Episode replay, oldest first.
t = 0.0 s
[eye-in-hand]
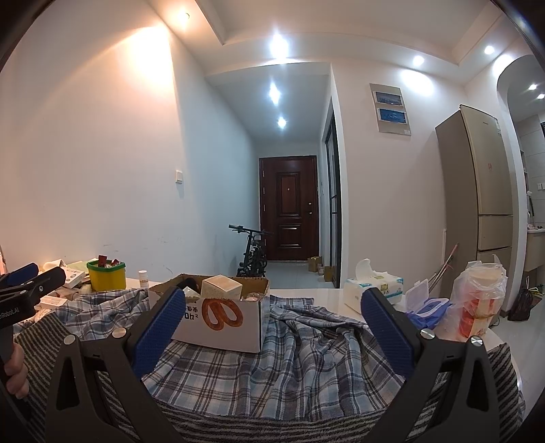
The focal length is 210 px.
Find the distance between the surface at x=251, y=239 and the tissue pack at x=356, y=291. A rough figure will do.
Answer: 2.0 m
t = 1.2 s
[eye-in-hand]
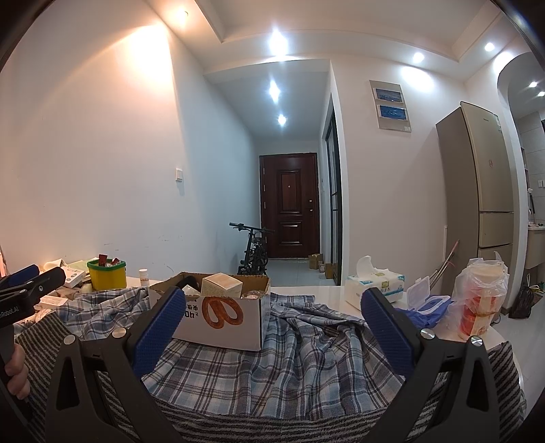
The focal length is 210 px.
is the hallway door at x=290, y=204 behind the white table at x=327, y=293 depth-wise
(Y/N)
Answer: Y
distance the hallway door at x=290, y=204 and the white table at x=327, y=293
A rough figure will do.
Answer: 3.8 m
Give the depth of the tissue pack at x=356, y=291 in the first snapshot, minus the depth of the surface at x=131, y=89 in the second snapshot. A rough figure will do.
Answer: -0.4 m
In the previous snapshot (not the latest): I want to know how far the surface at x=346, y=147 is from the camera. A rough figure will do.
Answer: 1.5 m
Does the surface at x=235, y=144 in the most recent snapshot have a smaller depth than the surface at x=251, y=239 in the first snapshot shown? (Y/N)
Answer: N
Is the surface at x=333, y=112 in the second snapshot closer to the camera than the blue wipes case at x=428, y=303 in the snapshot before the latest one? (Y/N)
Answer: N
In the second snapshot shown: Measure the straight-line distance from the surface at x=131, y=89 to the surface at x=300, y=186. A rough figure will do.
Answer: 3.7 m
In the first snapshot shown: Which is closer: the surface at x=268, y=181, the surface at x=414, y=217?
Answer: The surface at x=414, y=217
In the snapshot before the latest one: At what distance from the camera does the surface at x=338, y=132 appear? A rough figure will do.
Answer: 1.6 m
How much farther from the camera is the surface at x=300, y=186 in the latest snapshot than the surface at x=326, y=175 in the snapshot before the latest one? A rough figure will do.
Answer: 0.9 m
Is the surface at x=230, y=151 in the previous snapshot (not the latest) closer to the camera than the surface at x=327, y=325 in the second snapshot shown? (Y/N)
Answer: N
